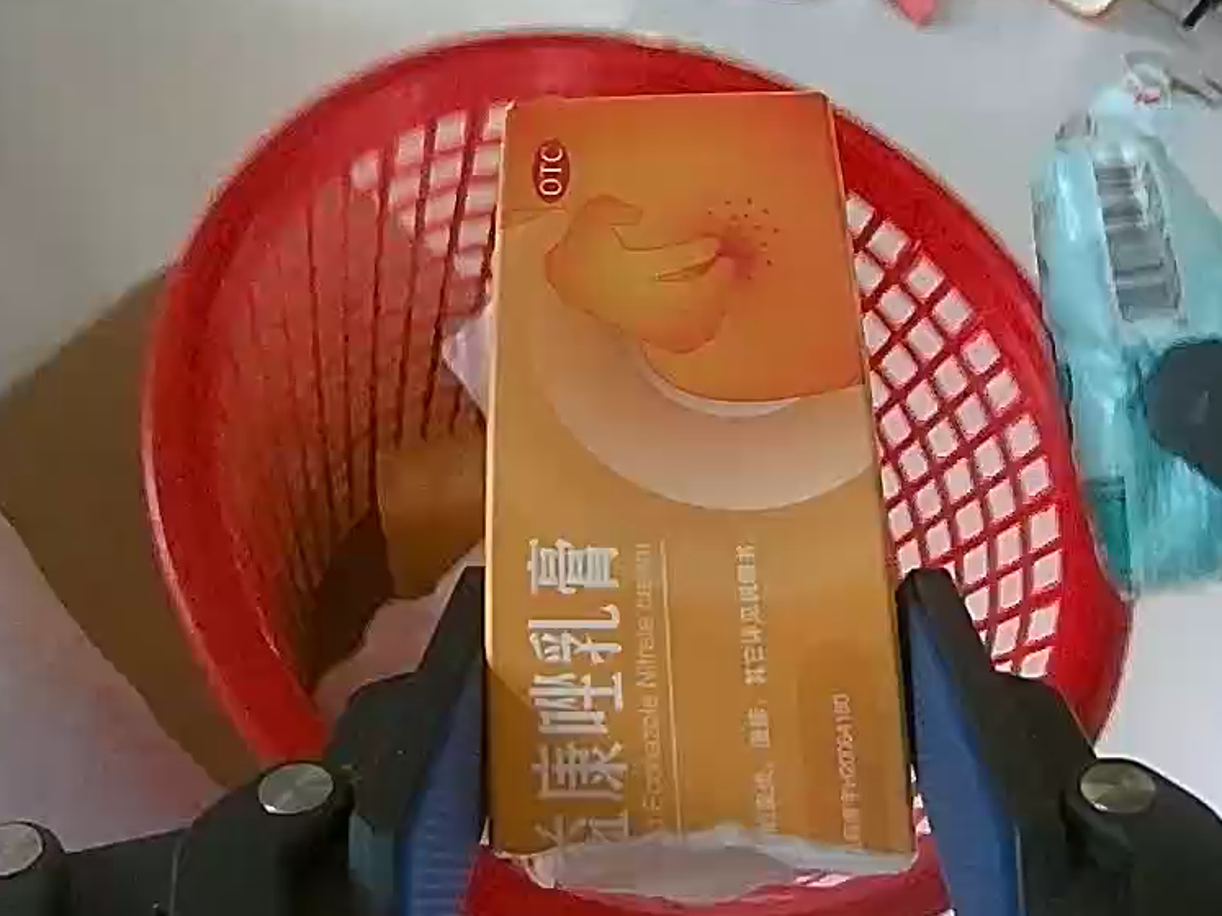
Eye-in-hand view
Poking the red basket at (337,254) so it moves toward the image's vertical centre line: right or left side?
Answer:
Left.
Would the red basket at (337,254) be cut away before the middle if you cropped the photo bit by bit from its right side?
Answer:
No.
